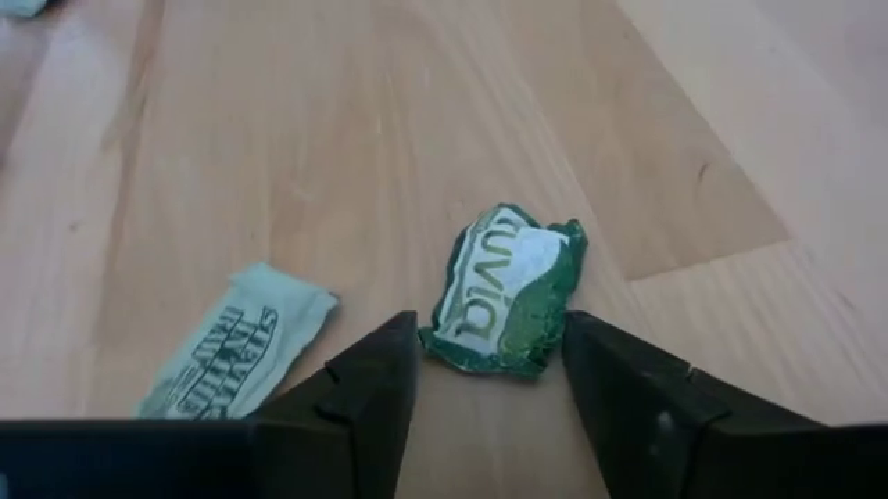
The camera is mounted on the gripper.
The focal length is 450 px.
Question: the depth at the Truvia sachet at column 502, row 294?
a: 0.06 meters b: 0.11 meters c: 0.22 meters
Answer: b

